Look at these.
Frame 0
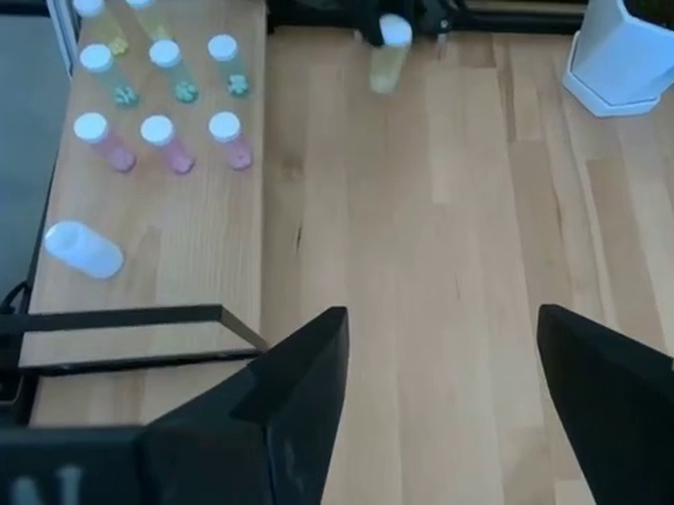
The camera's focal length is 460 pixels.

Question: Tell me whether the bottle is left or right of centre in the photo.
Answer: Left.

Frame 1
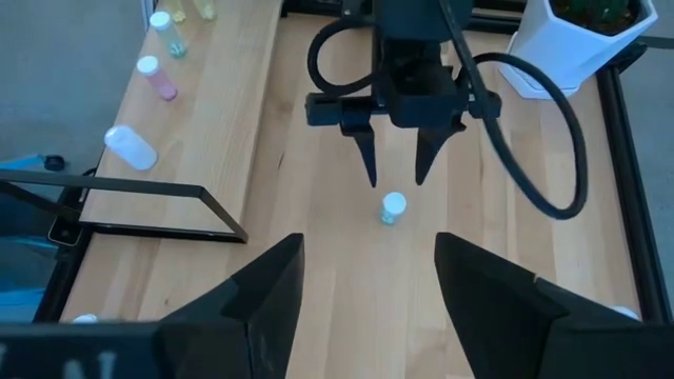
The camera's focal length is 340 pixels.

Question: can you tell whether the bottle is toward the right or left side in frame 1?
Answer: Left.

